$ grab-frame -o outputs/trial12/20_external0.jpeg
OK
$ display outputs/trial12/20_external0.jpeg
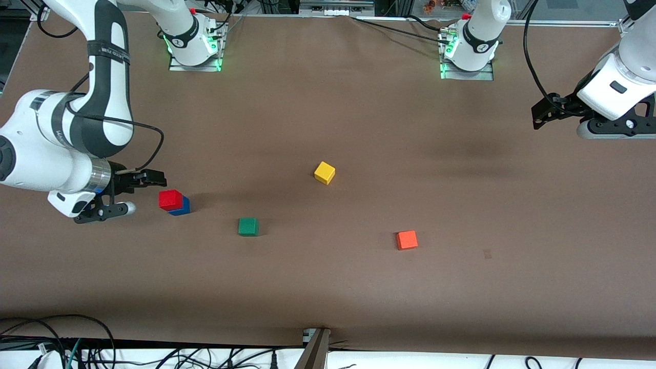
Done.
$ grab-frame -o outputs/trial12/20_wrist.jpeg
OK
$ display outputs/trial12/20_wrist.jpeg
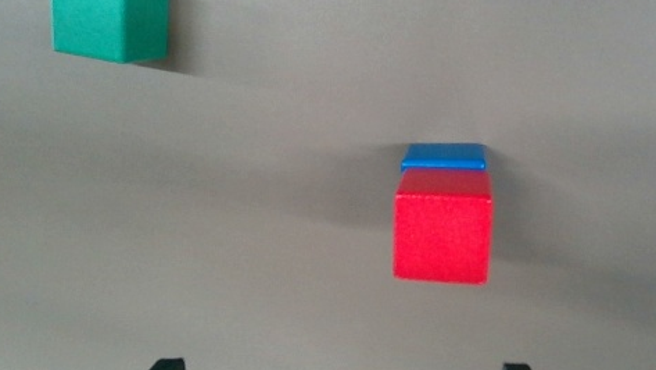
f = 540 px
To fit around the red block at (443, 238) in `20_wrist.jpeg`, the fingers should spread 4.9 centimetres.
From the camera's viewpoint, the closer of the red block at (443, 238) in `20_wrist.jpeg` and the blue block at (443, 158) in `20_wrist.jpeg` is the red block.
